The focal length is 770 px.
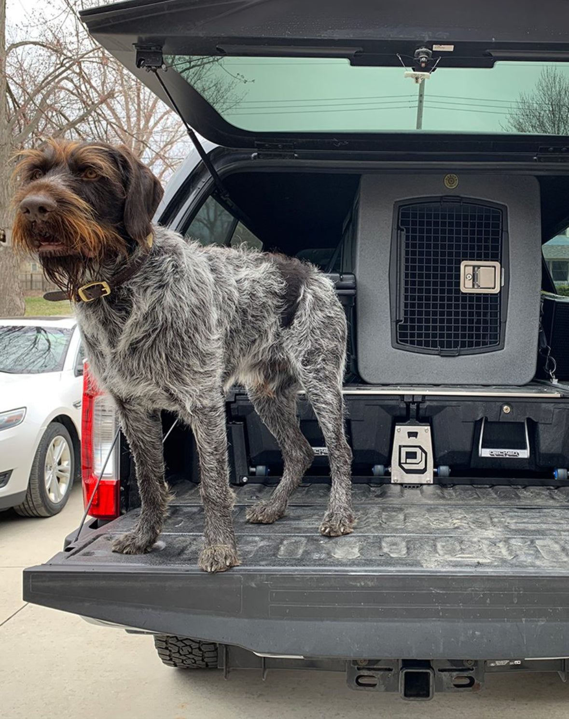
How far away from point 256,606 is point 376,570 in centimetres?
39

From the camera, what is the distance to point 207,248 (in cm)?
324

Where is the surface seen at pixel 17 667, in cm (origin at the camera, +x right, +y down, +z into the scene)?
(-130, 150, 377)

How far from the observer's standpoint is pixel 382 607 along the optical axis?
92.5 inches

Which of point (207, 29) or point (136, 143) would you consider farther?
point (136, 143)

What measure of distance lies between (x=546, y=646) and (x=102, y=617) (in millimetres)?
1376

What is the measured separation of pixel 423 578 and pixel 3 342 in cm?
596

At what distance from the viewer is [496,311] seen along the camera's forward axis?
153 inches

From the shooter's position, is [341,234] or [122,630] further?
[341,234]

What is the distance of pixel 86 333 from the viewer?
2893 millimetres

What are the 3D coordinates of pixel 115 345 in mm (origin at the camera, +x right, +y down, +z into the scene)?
(-611, -52, 2805)

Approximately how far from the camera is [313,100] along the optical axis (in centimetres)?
336

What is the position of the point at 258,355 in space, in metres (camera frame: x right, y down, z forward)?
(-0.11, -0.02, 3.34)

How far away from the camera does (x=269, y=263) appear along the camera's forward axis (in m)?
3.39

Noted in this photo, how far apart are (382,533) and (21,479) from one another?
3.94 metres

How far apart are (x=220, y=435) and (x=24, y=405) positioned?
12.5ft

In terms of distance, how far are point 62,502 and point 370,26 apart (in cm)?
526

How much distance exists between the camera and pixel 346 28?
2.51 meters

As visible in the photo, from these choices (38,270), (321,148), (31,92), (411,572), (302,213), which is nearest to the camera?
(411,572)

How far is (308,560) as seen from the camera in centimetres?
265

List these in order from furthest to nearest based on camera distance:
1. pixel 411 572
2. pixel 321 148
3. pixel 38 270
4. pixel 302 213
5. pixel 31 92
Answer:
1. pixel 31 92
2. pixel 302 213
3. pixel 321 148
4. pixel 38 270
5. pixel 411 572

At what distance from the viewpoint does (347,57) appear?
2721 mm
